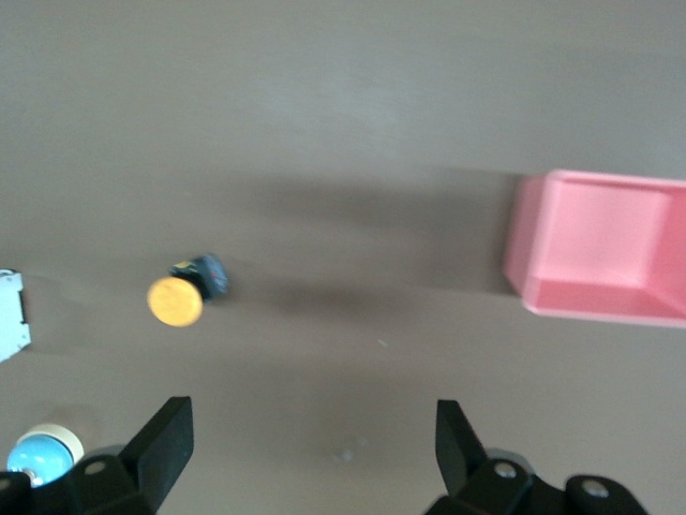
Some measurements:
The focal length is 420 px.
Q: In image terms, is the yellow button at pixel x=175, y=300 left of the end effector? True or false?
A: true
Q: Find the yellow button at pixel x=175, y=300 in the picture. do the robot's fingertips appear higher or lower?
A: The robot's fingertips are lower in the picture.
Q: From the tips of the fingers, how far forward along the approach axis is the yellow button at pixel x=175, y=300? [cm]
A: 15.0 centimeters in the pointing direction.
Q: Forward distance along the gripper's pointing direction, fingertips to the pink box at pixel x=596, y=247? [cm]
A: 22.1 centimeters or so.
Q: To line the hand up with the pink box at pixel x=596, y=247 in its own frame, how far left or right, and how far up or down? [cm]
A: It's 24.4 centimeters to the right and 4.5 centimeters up in the gripper's frame.
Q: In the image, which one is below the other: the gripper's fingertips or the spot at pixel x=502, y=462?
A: The spot at pixel x=502, y=462 appears below the gripper's fingertips in the image.
